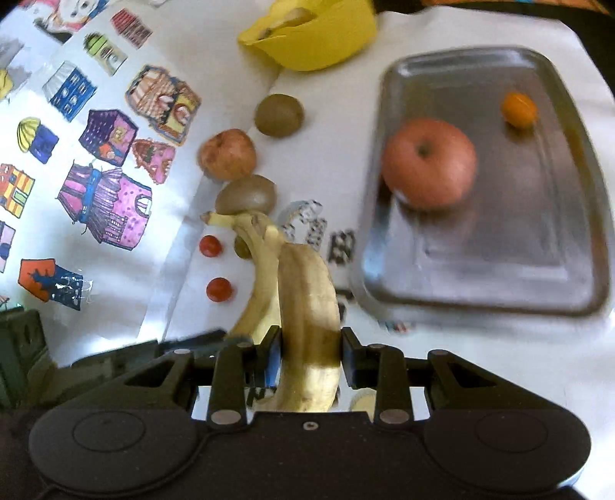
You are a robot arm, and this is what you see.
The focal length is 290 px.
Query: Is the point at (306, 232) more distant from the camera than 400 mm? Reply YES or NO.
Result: NO
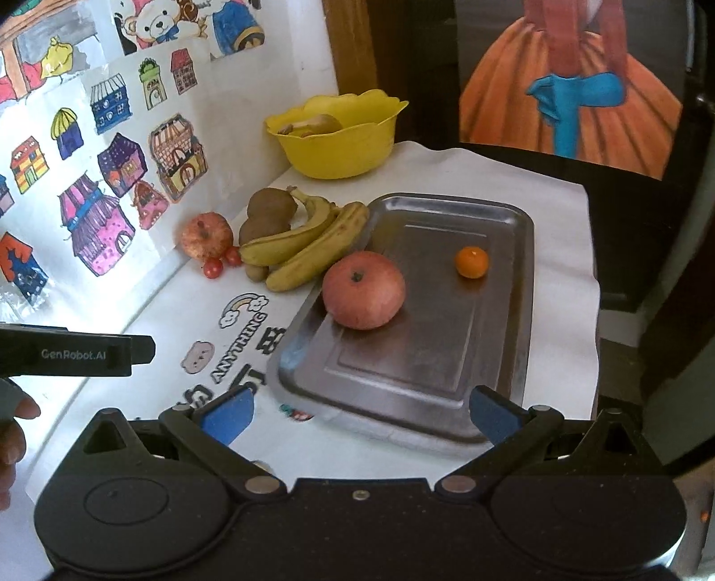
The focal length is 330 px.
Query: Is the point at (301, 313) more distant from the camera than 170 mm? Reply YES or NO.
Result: YES
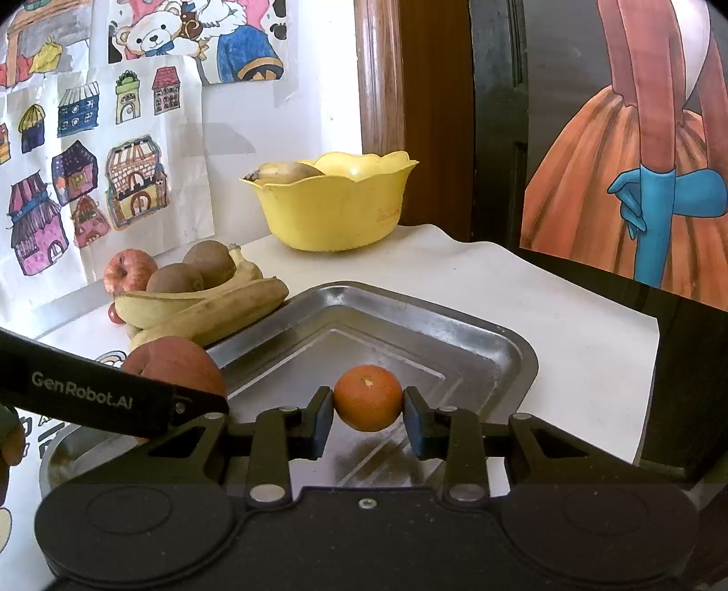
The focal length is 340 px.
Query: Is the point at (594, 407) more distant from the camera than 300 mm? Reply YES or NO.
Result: NO
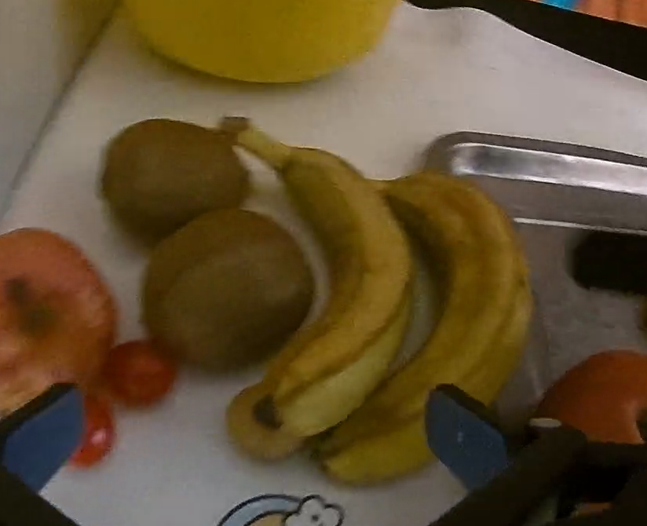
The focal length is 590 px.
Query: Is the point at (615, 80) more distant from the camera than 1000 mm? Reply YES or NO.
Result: NO
